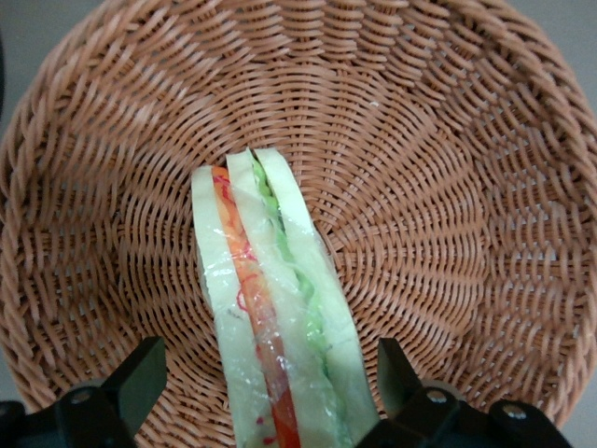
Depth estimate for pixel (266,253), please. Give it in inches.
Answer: I'd say 5.8 in.
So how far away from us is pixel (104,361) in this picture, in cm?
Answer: That's 19.4 cm.
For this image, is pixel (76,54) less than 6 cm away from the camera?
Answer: nope
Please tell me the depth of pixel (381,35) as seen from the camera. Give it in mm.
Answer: Around 180 mm.
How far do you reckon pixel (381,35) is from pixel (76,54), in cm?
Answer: It's about 14.0 cm.
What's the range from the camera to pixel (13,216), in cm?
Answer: Somewhere near 16.1 cm.
